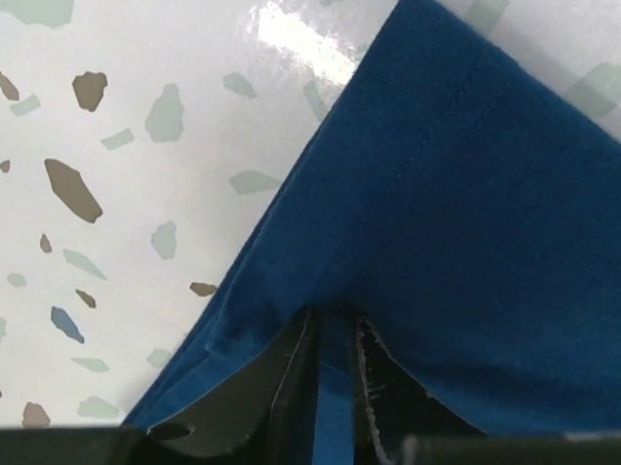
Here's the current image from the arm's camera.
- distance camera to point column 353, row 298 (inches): 5.7
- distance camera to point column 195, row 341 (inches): 6.9
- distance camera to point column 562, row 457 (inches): 1.2
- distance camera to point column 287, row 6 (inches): 4.6
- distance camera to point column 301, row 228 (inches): 5.5
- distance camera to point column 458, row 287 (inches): 5.3
